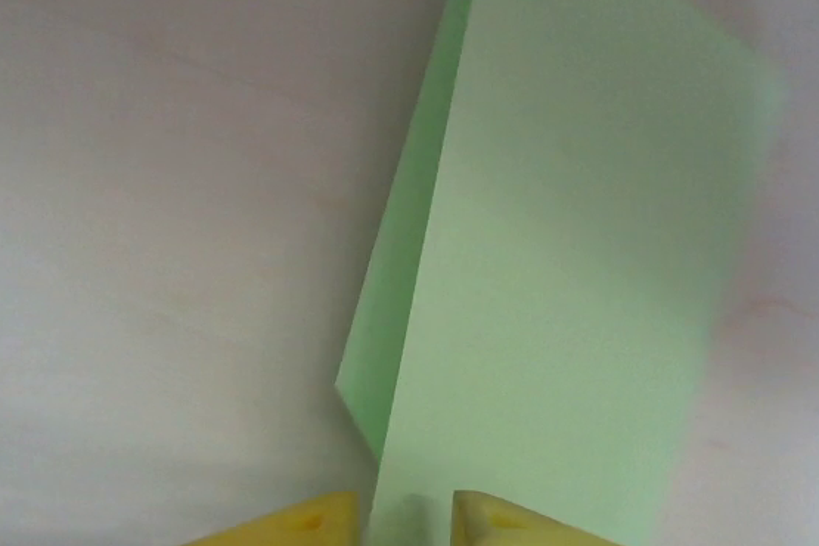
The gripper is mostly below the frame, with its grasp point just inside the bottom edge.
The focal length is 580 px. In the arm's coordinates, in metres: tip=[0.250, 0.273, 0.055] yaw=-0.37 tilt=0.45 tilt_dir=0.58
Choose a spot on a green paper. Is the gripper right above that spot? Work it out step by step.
Green paper: at (610, 123)
Going straight down, the gripper lands at: (366, 457)
Offset right in the image ≈ 0.060 m
Offset up in the image ≈ 0.075 m
Image right, in the arm's axes = (cos(yaw), sin(yaw)) = (cos(-0.37), sin(-0.37)) = (0.932, -0.362)
Image up, in the arm's axes = (-sin(yaw), cos(yaw)) = (0.362, 0.932)
Move = offset right × image right + offset up × image up = 0.060 × (0.932, -0.362) + 0.075 × (0.362, 0.932) = (0.083, 0.048) m
Goal = tip + move = (0.250, 0.273) + (0.083, 0.048) = (0.333, 0.321) m
Length of the move = √(0.083² + 0.048²) = 0.096 m
Lined up (within 0.02 m)? 0.096 ≥ 0.02, so no
